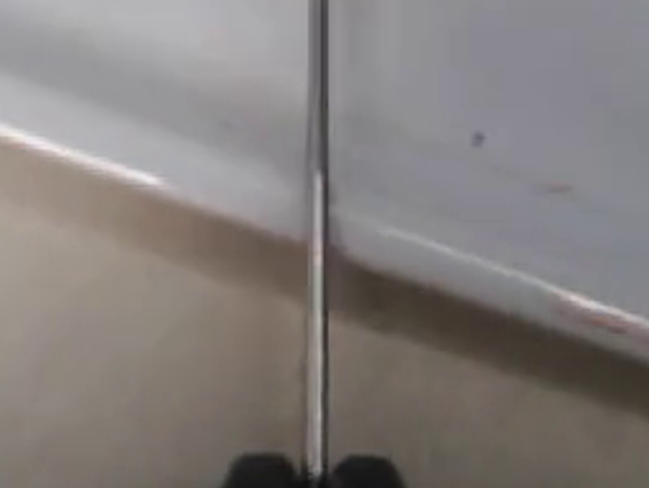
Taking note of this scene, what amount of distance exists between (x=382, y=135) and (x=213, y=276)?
26 mm

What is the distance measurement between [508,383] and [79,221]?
5.1cm

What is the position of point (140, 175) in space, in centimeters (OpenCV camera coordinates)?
(-1.9, -0.7, 12.8)

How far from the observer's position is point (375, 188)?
5.43 inches

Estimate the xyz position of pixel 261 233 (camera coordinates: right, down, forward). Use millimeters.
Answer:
(-7, -1, 140)

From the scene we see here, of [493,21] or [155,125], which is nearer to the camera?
[155,125]

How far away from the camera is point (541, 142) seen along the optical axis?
150 millimetres

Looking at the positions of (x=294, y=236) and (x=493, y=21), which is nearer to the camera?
(x=294, y=236)

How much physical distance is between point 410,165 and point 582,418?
3.5 centimetres

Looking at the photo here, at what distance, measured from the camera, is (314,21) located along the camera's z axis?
0.143 m

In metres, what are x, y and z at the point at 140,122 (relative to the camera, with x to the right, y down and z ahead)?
(-0.020, -0.013, 0.131)

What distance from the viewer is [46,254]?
0.440 feet

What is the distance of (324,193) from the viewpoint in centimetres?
13.2

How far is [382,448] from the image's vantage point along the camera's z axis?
136 mm

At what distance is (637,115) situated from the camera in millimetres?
153

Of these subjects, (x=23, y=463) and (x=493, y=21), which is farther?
(x=493, y=21)

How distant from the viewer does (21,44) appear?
0.137m

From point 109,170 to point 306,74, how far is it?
2.9 centimetres

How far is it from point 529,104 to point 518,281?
0.027 m

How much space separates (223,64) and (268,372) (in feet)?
0.118

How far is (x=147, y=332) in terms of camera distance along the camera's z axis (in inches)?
5.27
